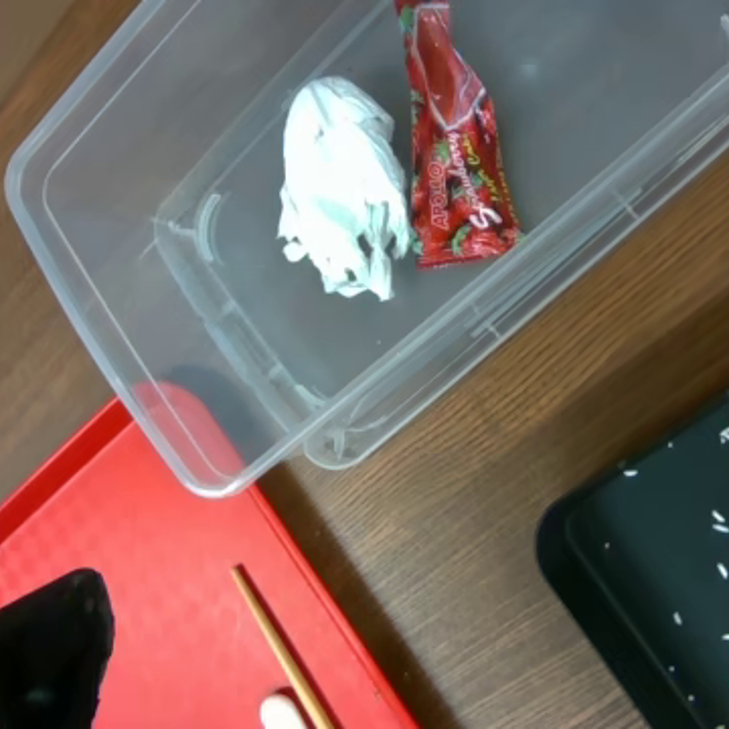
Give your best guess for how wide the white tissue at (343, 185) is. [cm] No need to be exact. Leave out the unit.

6

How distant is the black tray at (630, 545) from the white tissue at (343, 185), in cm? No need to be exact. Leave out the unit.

22

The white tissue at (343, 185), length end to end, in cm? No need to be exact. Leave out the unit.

10

